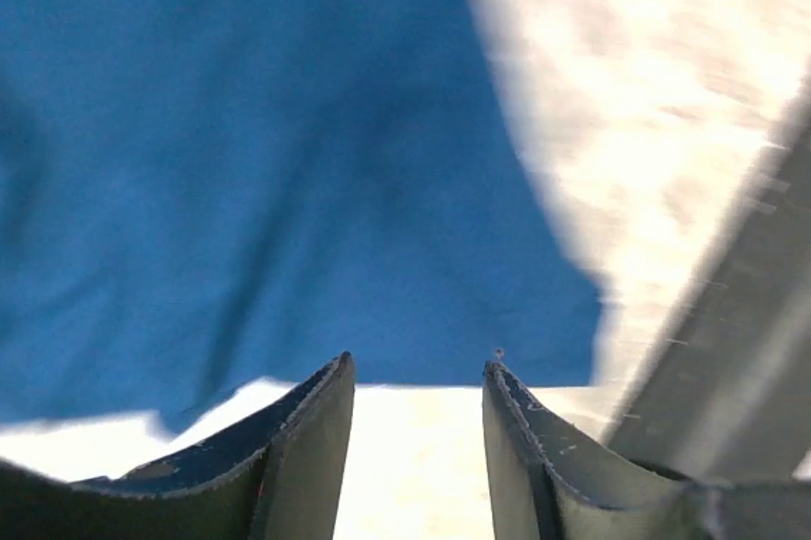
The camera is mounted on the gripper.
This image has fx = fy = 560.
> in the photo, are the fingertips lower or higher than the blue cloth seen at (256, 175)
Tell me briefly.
In the photo, the fingertips appear lower than the blue cloth seen at (256, 175).
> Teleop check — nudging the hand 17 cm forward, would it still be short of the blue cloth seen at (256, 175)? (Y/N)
N.
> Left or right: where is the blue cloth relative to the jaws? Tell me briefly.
Easy: left.
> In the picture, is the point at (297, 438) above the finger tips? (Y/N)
N.
